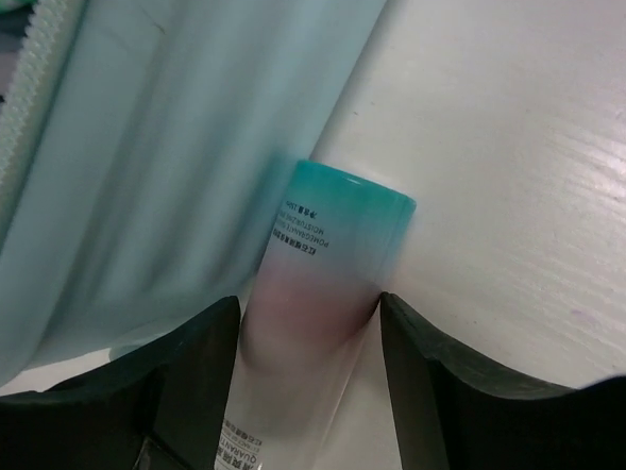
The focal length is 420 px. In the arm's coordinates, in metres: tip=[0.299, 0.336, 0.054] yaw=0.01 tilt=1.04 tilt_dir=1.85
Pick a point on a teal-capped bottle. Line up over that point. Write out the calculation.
Teal-capped bottle: pixel (327, 258)
Where the gripper would land: (309, 305)
Error right in the picture ≈ 0.014 m
Error up in the picture ≈ 0.015 m
Picture right, in the arm's axes = (cos(yaw), sin(yaw)) = (cos(0.01), sin(0.01)) = (1.000, 0.010)
Picture up, in the arm's axes = (-sin(yaw), cos(yaw)) = (-0.010, 1.000)
Move = error right × picture right + error up × picture up = 0.014 × (1.000, 0.010) + 0.015 × (-0.010, 1.000) = (0.014, 0.015) m
New position = tip + move = (0.299, 0.336) + (0.014, 0.015) = (0.313, 0.351) m
Distance to move = √(0.014² + 0.015²) = 0.021 m
Lined up already (within 0.02 m)? 0.021 ≥ 0.02, so no
